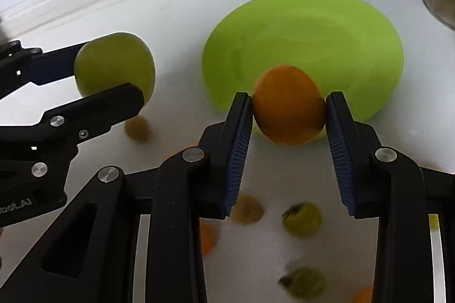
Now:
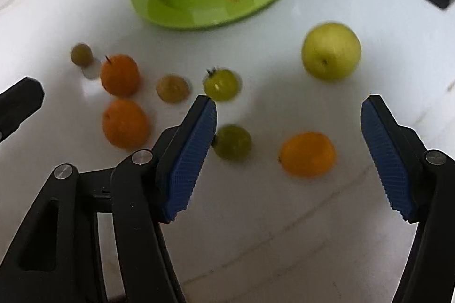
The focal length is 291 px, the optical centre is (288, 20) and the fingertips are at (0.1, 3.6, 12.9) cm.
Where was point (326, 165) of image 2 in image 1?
out of view
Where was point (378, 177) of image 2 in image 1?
out of view
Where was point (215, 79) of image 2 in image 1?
[297, 215]
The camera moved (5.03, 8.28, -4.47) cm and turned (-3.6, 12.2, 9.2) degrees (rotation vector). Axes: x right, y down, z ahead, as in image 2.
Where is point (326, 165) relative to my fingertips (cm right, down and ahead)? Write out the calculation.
In image 1: out of view, so can't triangulate
Estimated depth ≈ 17.5 cm
Right of the camera ≈ 2.5 cm
Down from the camera ≈ 9.6 cm
From the fingertips = (right, down, depth) - fingertips = (2.5, 9.6, 17.5) - (0.1, 3.6, 12.9) = (2.4, 6.0, 4.6) cm
If I closed now, would that point be between the fingertips? no
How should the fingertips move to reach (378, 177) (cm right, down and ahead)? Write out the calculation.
In image 1: out of view, so can't triangulate
Estimated depth ≈ 18.2 cm
Right of the camera ≈ 6.5 cm
Down from the camera ≈ 11.4 cm
From the fingertips = (right, down, depth) - fingertips = (6.5, 11.4, 18.2) - (0.1, 3.6, 12.9) = (6.4, 7.8, 5.3) cm
If I closed now, would that point be between the fingertips? no
